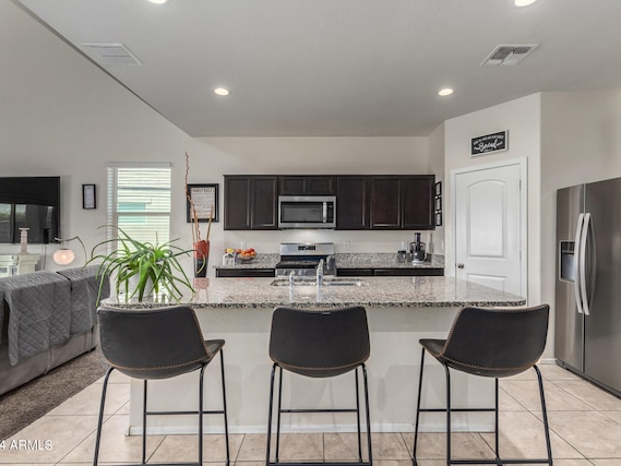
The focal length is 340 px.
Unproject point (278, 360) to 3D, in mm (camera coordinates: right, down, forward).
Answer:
(-146, 597, 1613)

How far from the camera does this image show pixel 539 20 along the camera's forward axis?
6.80 feet

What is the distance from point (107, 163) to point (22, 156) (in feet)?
4.25

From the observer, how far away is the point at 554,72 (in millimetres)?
2784

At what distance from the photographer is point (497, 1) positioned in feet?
6.28

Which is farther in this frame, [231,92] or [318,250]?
[318,250]

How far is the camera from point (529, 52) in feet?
8.08

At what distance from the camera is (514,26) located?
2149mm

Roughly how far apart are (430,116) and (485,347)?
3.07 m

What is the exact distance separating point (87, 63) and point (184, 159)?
80.5 inches

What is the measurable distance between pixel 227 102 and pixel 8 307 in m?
2.52

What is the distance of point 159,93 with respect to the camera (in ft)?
11.0

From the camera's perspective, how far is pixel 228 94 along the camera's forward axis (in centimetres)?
336

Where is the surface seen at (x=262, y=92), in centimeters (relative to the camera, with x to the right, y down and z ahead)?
(-45, -134, 328)

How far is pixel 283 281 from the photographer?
2617 millimetres

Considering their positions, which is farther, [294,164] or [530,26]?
[294,164]

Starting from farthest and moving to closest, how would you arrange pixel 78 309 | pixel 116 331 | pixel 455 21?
pixel 78 309 > pixel 455 21 > pixel 116 331

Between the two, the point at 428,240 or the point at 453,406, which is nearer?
the point at 453,406

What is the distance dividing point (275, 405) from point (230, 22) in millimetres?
2411

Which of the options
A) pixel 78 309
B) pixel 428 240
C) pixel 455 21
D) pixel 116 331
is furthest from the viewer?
pixel 428 240

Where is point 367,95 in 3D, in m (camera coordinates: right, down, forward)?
(0.55, -1.33, 3.31)

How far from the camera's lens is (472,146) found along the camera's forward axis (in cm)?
375

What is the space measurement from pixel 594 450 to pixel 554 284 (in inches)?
65.0
